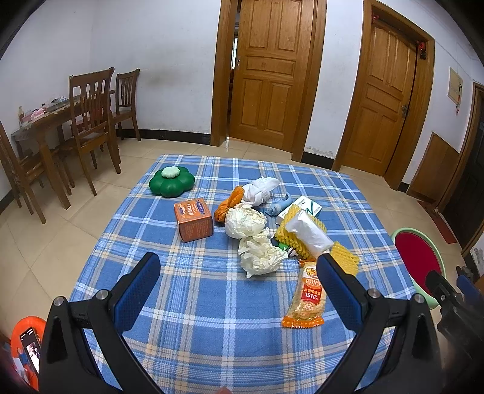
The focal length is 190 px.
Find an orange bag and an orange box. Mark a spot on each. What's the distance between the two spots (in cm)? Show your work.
Orange bag: pixel (236, 196), depth ≈ 28.8 cm
Orange box: pixel (194, 216), depth ≈ 25.4 cm
Gap in the image plane ≈ 6.5 cm
Depth gap = 28.8 - 25.4 = 3.4 cm
Total distance = √(gap in the image plane² + depth gap²) = √(6.5² + 3.4²) = 7.3 cm
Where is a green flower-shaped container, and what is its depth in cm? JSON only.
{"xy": [163, 186], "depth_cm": 33.8}
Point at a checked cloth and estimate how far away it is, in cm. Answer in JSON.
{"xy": [207, 330], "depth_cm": 17.1}
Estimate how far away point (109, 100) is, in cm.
107.6
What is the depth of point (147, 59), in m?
1.453
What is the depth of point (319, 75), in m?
1.284
